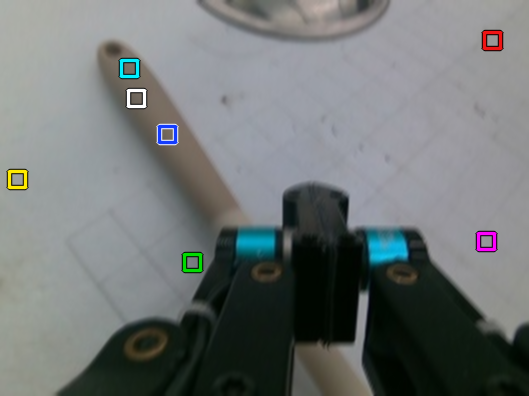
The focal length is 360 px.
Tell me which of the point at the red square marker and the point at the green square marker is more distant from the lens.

The point at the red square marker

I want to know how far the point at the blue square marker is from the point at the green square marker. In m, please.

Approx. 0.061 metres

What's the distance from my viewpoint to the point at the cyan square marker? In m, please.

Approx. 0.184 metres

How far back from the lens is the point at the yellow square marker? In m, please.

Approx. 0.158 metres

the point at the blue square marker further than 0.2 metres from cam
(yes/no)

No

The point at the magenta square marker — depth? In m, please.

Approx. 0.161 metres

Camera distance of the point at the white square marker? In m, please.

Approx. 0.175 metres

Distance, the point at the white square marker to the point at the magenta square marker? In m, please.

Approx. 0.178 metres

